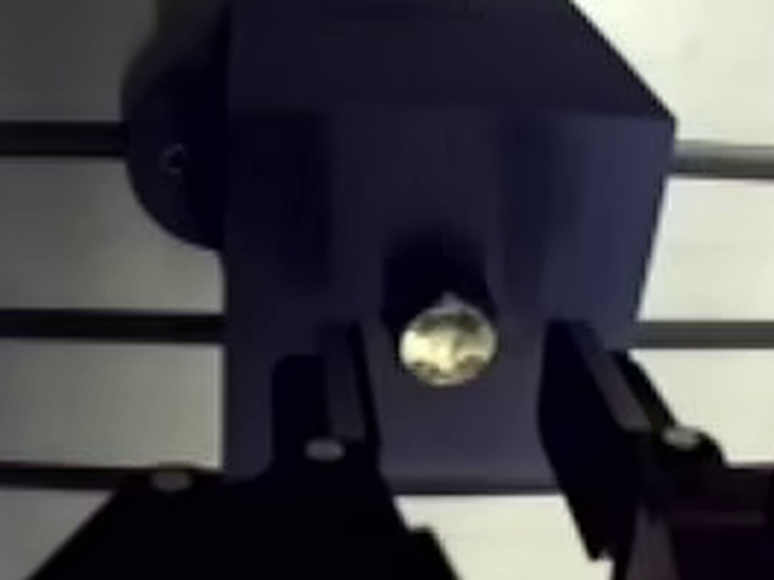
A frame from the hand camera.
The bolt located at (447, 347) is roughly 1.6 cm across.
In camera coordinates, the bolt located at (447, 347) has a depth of 18.2 cm.
